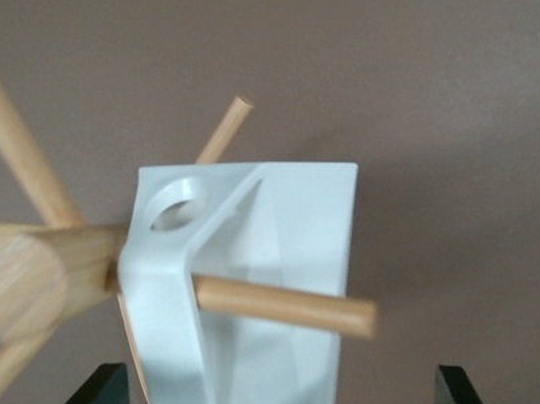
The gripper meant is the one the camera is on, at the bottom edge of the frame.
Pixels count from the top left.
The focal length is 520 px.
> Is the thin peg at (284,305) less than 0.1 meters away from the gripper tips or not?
yes
